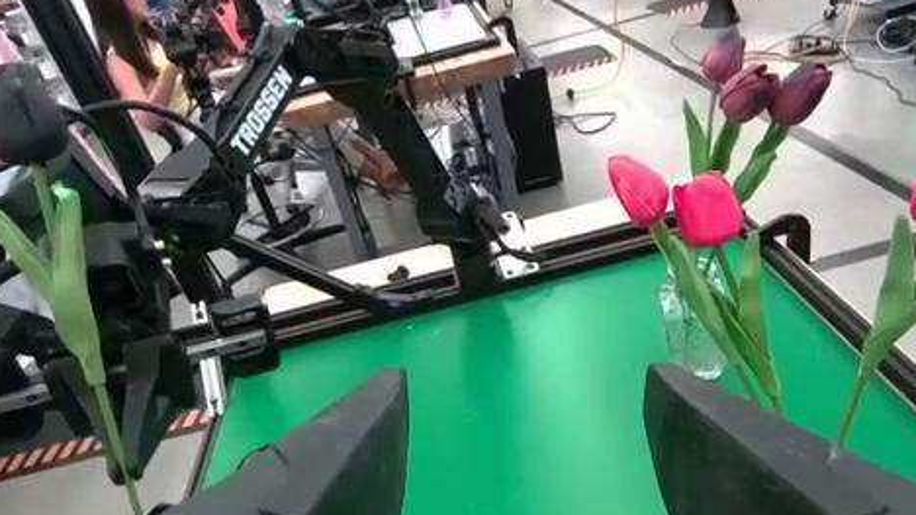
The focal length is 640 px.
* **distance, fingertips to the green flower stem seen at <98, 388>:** 318 millimetres
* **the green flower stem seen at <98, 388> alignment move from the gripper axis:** 208 millimetres to the left, then 116 millimetres down
